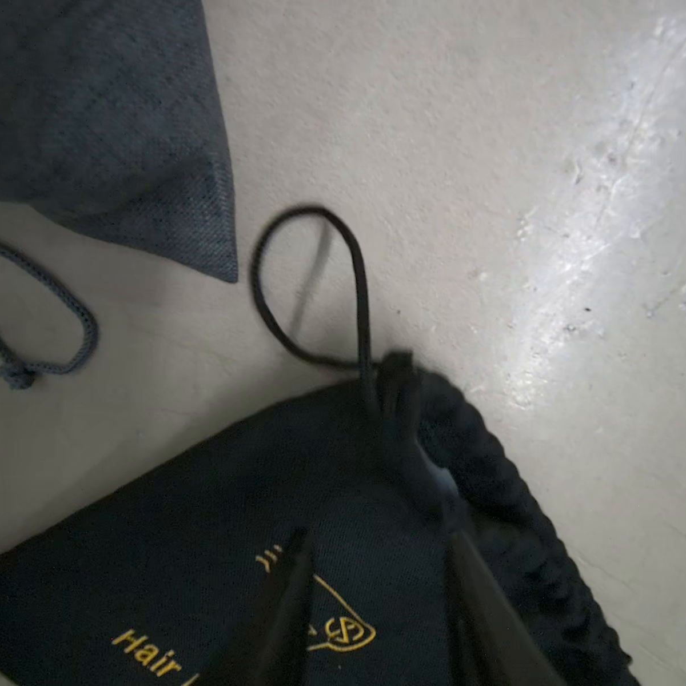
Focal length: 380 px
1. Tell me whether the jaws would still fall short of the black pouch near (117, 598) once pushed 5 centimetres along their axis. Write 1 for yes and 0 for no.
0
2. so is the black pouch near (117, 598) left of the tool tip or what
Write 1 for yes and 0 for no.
1
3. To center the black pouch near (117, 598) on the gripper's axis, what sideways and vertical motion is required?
11.1 centimetres left / 7.7 centimetres down
